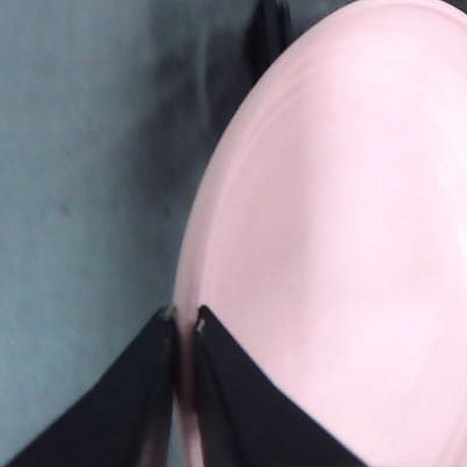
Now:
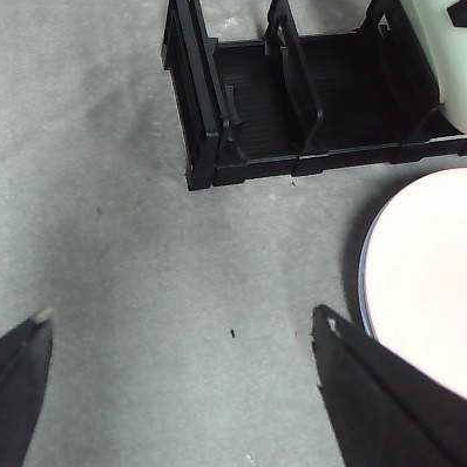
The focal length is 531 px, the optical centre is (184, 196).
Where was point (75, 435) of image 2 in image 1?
hidden
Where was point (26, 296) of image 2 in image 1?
[96, 290]
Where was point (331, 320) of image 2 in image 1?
on the gripper
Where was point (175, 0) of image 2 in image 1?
[263, 11]
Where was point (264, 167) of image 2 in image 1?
hidden
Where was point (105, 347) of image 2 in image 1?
hidden
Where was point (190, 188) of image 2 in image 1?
hidden
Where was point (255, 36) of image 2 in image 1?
hidden
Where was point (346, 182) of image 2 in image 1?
hidden
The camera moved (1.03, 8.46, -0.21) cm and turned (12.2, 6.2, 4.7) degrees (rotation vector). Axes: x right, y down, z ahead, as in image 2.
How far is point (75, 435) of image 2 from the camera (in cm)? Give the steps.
Same point in image 1: hidden, so can't triangulate
Depth by eye: about 31.7 cm
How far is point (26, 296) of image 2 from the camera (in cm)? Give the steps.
Same point in image 1: (96, 290)
Lens distortion: small
With the camera's turn undone = (96, 290) rotated by (-12.2, -6.2, -4.7) degrees = (41, 427)
Disparity in y = 427 - 296 = 131 px
Pixels from centre = 427 - 196 = 231 px
Depth = (focal length * move down - pixels from centre * move ahead) / disparity = (531 * 8.46 - 231 * (-0.21)) / 131 = (4492.26 - (-48.51)) / 131 = 4540.77 / 131 = 34.7 cm
